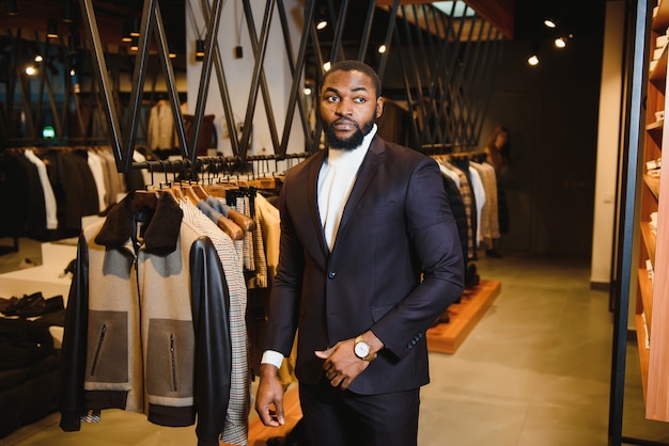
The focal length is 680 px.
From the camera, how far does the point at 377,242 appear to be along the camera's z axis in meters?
1.93

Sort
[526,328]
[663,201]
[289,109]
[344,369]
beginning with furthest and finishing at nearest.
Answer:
[526,328], [289,109], [663,201], [344,369]

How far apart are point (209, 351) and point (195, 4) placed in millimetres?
5036

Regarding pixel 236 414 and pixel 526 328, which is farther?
pixel 526 328

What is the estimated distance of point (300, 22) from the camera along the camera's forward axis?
21.1 ft

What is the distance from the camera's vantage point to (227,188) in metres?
3.16

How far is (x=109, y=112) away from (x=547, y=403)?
3.17m

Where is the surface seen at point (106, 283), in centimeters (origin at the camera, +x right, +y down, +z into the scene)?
(-84, 22, 251)

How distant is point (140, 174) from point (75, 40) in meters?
1.50

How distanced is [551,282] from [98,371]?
6.33 meters

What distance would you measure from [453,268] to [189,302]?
1.01 metres

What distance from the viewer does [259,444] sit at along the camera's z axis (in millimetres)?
3436

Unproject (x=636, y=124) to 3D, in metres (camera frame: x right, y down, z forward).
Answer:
(1.24, -0.41, 2.79)

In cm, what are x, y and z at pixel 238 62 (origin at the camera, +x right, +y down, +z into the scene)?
(-87, -147, 621)

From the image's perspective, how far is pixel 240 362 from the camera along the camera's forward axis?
2496mm

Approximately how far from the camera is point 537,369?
489 cm

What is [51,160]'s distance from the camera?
689cm

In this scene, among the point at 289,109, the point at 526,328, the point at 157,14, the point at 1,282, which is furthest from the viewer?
the point at 526,328

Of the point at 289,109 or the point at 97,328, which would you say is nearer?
the point at 97,328

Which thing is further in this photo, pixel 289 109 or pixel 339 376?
pixel 289 109

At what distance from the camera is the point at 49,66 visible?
8.01 m

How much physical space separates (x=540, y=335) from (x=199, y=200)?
3.84 metres

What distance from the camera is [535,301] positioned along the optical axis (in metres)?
6.93
